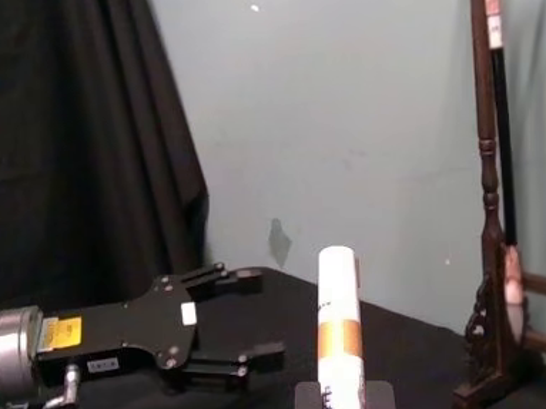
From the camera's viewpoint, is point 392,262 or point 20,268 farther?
point 20,268

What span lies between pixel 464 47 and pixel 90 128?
0.667 metres

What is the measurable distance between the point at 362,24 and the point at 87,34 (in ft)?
1.740

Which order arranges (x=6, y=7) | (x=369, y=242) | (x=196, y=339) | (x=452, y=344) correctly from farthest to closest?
1. (x=6, y=7)
2. (x=369, y=242)
3. (x=452, y=344)
4. (x=196, y=339)

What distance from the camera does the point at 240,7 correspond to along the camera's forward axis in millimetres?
766

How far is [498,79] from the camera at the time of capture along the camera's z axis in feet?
1.163

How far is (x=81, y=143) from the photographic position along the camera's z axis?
3.167 feet

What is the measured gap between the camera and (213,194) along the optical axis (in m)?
0.978

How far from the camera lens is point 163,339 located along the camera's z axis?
343mm

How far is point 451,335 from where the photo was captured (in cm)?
53.6

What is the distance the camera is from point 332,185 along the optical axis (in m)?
0.680

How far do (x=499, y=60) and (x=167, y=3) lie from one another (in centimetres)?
72.5

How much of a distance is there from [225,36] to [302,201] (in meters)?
0.270

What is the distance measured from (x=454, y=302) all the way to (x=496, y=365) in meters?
0.127

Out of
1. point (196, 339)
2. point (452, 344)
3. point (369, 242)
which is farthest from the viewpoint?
point (369, 242)

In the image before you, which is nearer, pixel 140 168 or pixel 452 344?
pixel 452 344

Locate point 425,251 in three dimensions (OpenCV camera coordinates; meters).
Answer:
(0.157, 0.048, 0.565)

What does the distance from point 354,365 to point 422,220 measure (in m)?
0.424

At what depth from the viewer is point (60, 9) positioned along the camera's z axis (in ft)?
3.052

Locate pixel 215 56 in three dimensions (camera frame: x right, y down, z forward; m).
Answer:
(-0.084, -0.222, 0.856)

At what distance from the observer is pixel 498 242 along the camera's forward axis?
39.7 centimetres

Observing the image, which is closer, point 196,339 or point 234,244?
point 196,339

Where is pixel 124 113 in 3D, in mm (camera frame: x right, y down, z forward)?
(-244, -151, 956)
